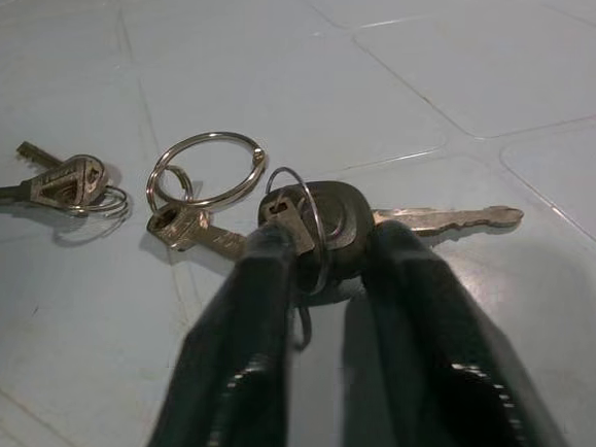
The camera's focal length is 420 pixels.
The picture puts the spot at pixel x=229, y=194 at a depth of 14.0 cm.
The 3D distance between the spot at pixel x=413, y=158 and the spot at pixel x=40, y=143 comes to 15.2 cm.
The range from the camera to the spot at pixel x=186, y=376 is 6.4 cm.
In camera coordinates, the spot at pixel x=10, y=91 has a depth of 21.0 cm.
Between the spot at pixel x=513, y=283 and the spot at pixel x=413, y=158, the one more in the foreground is the spot at pixel x=513, y=283.
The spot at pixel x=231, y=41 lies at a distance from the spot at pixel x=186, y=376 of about 20.6 cm.
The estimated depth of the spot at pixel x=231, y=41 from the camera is 22.8 cm.
